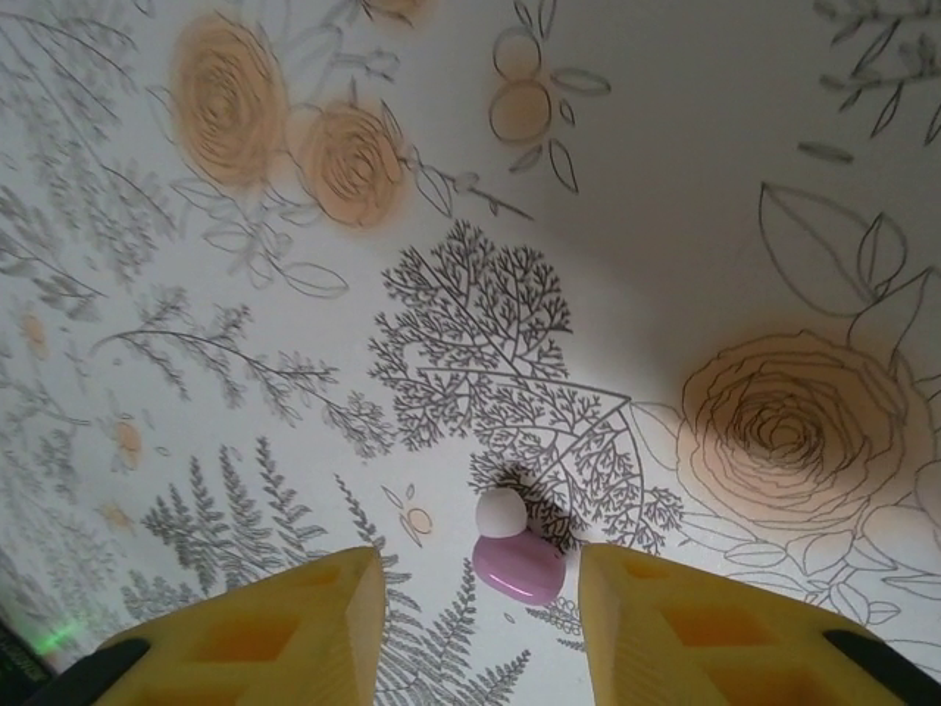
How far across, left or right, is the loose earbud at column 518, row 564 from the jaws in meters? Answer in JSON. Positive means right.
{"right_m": 0.009}
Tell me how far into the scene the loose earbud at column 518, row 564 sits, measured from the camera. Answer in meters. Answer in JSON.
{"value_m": 0.125}
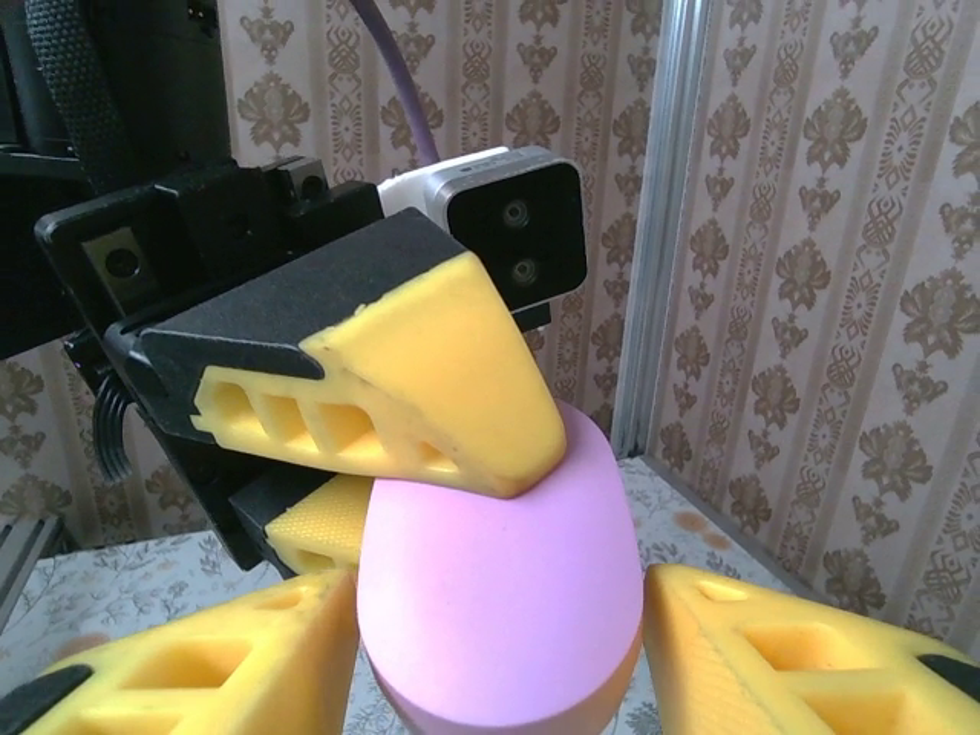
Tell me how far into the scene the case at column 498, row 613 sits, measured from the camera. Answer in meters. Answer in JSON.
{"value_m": 0.075}
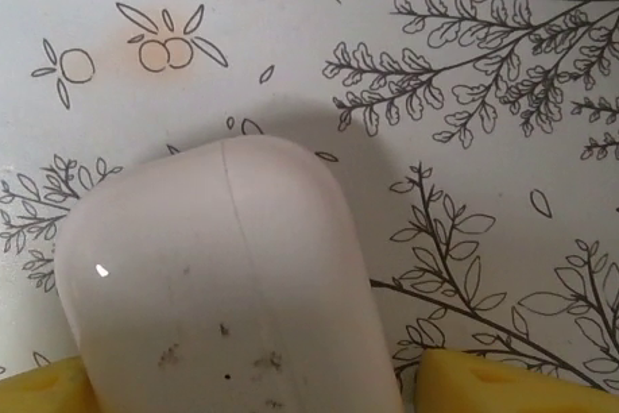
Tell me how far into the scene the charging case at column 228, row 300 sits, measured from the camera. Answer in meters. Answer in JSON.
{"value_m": 0.075}
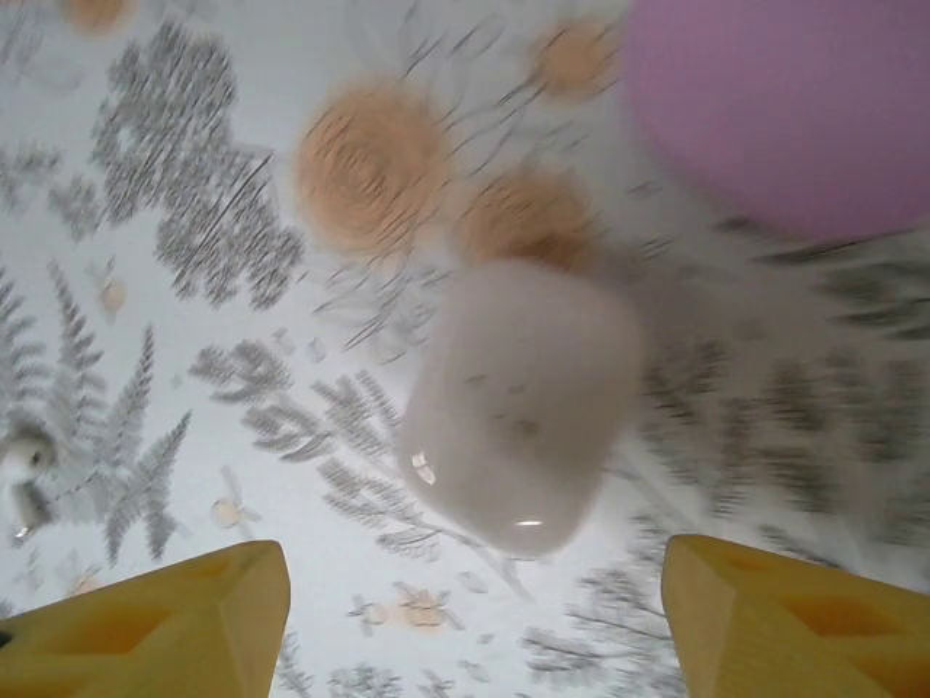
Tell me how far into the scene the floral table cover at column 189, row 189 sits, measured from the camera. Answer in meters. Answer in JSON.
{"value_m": 0.157}
